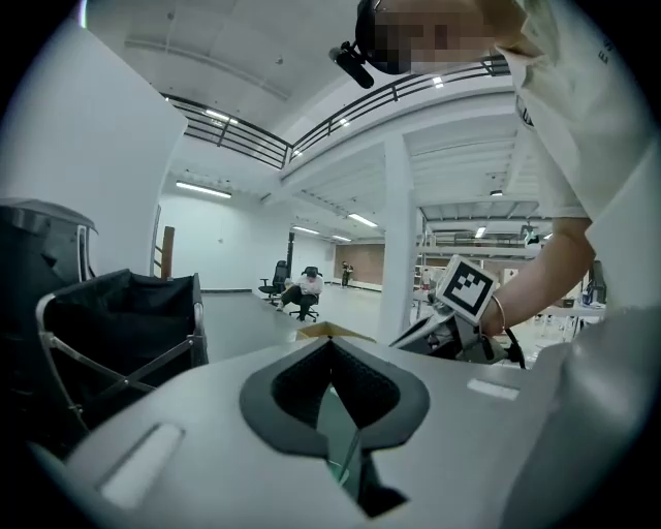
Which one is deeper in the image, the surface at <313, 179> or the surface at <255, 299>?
surface at <255, 299>
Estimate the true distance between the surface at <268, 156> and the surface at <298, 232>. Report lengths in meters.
3.17
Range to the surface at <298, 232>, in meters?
5.76
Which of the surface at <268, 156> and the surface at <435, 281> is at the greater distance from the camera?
surface at <268, 156>
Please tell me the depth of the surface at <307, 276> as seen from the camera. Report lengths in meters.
3.12
